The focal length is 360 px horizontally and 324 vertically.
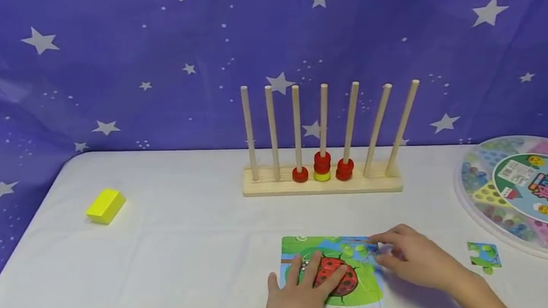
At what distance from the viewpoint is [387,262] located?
449 mm

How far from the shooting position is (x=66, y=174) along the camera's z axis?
68.9 centimetres

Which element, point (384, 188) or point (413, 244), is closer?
point (413, 244)

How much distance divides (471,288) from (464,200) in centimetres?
24.4

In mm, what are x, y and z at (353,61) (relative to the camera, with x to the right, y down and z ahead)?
(123, -157, 566)

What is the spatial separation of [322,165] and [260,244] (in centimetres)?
17.8

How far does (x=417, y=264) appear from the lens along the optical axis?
40.1 cm

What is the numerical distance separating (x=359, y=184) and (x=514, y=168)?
272 millimetres

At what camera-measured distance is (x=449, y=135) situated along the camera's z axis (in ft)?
2.237

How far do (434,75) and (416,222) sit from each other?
268mm

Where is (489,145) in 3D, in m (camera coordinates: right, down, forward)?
(0.405, -0.018, 0.663)

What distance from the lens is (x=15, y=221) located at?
0.618 m

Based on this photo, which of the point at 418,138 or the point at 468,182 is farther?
the point at 418,138

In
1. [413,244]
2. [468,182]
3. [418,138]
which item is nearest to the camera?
[413,244]

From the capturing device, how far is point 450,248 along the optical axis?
516mm

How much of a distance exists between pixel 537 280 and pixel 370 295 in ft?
0.765

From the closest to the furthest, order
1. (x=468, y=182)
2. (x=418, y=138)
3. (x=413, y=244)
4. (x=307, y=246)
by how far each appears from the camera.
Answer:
1. (x=413, y=244)
2. (x=307, y=246)
3. (x=468, y=182)
4. (x=418, y=138)

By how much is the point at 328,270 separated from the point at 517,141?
0.468 metres

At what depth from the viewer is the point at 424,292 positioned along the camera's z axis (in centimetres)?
46.0

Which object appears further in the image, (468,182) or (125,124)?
(125,124)

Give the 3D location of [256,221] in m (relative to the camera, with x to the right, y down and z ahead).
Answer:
(-0.029, 0.121, 0.568)

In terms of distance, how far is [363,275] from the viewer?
488 mm

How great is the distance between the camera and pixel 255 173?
2.020 feet
